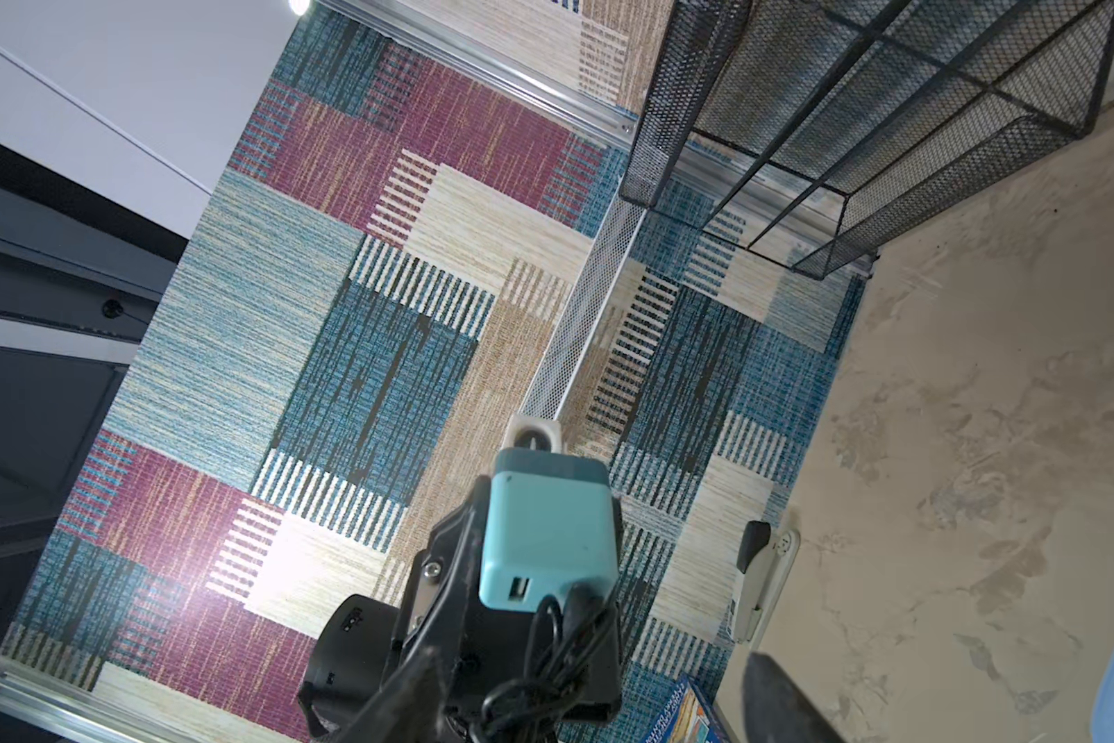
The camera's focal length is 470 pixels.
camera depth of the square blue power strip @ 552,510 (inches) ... 5.5
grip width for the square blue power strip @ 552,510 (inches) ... 1.5
